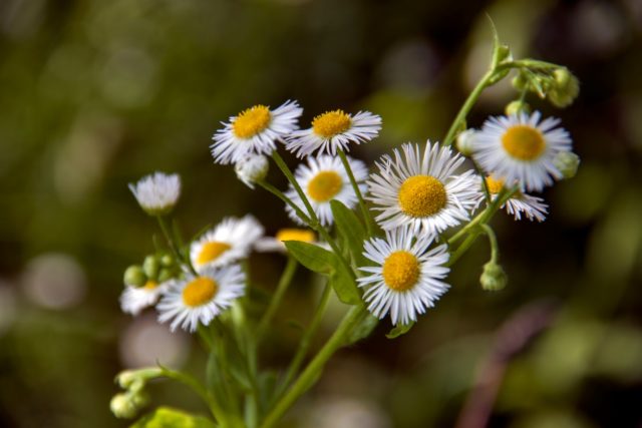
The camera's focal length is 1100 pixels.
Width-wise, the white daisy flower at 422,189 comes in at 1.9 cm.
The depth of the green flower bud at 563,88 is 19.1 cm.
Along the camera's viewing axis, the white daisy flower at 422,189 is 19.2 cm out.
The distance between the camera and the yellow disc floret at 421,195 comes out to 19.0 cm.
